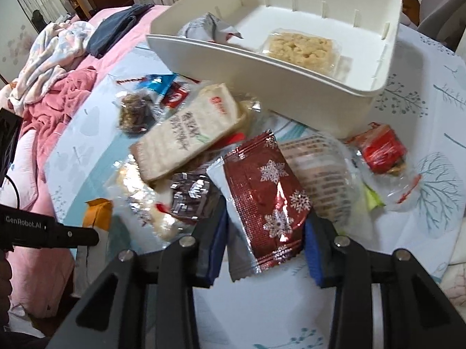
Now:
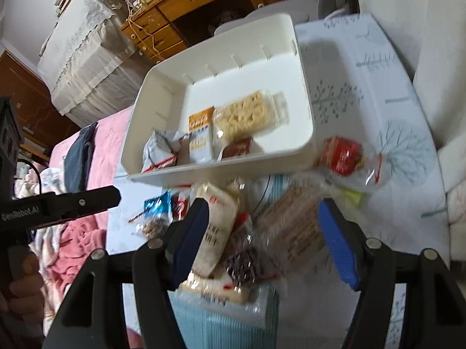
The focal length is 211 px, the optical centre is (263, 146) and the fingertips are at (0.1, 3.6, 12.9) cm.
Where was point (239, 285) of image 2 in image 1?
[174, 214]
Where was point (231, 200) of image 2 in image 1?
[235, 111]
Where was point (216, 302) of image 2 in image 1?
[137, 216]
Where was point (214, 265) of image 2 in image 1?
[164, 171]
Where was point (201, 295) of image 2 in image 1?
[128, 198]
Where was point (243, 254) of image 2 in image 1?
[204, 179]
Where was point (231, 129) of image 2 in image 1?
[280, 52]
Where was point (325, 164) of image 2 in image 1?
[360, 146]
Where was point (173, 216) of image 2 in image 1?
[162, 101]
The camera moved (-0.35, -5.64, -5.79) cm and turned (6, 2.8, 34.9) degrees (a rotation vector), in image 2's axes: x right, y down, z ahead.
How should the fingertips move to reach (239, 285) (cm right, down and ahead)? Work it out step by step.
Match in image 1: (174, 214)
Lens distortion: too large to triangulate
Depth ≈ 21.0 cm
Right of the camera ≈ -2.8 cm
Down from the camera ≈ 16.4 cm
Offset = (right, down, depth) − fingertips = (-2.8, 16.4, 21.0) − (0.1, 3.6, 12.9) = (-2.9, 12.8, 8.1) cm
Would the fingertips close on that exact spot? no
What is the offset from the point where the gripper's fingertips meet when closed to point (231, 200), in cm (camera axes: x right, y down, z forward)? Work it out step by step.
Match in image 1: (235, 111)
Lens distortion: small
Corrected for the turn = (235, 111) rotated by (-6, -2.8, -34.9) degrees = (217, 157)
Parallax in y = 157 − 200 = -43 px
Pixels from centre = 157 − 146 = 11 px
Depth = (focal length × move down − pixels from centre × move ahead) / parallax = (211 × (-5.64) − 11 × (-5.79)) / (-43) = (-1190.04 − (-63.69)) / (-43) = -1126.35 / (-43) = 26.2 cm
Right of the camera ≈ -4.1 cm
Down from the camera ≈ 6.9 cm
Offset = (right, down, depth) − fingertips = (-4.1, 6.9, 26.2) − (0.1, 3.6, 12.9) = (-4.2, 3.3, 13.3) cm
Would the fingertips close on that exact spot? no
